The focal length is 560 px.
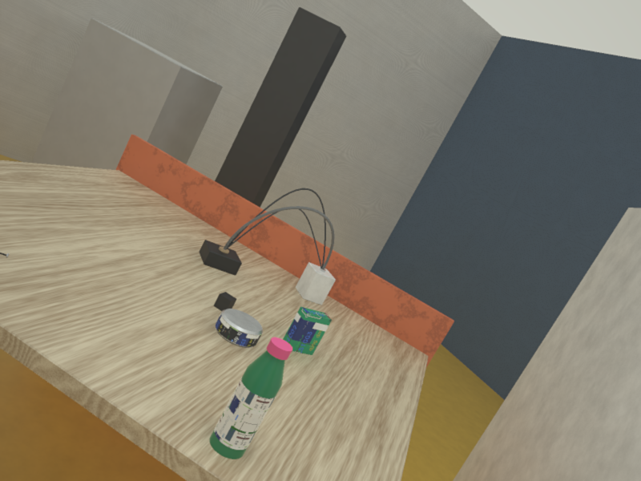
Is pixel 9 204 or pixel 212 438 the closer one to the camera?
pixel 212 438

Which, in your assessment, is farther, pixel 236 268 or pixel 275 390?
pixel 236 268

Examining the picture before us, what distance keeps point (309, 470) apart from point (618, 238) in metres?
0.984

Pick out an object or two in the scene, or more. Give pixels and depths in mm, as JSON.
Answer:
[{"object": "block", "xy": [224, 301], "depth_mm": 1108}, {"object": "bottle", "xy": [251, 401], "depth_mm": 679}, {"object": "can", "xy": [239, 328], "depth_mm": 991}, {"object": "box", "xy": [307, 330], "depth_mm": 1095}]

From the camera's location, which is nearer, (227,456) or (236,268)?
(227,456)

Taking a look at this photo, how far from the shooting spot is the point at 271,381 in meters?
0.678

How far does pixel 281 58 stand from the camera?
246.8cm

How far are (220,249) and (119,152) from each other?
166.7 centimetres

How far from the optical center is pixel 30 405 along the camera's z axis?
1.591 meters

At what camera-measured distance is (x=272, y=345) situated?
26.73 inches

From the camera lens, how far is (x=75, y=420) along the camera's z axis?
1626 millimetres

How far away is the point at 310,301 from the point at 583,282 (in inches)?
27.51

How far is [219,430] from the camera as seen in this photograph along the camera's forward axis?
0.698 meters

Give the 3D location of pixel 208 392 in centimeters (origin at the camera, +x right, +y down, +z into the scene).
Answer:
(-16.4, 22.3, 81.4)

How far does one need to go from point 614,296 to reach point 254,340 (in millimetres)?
743

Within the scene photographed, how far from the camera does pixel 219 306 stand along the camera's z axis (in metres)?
1.112

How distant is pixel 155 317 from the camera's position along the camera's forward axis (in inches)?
37.33

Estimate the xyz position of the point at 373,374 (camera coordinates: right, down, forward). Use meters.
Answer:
(0.115, 0.290, 1.201)
